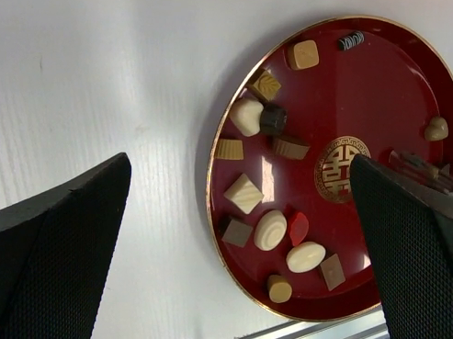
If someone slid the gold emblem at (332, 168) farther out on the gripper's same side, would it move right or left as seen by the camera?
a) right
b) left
a

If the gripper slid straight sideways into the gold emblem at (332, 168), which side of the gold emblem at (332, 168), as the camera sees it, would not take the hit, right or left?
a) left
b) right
b

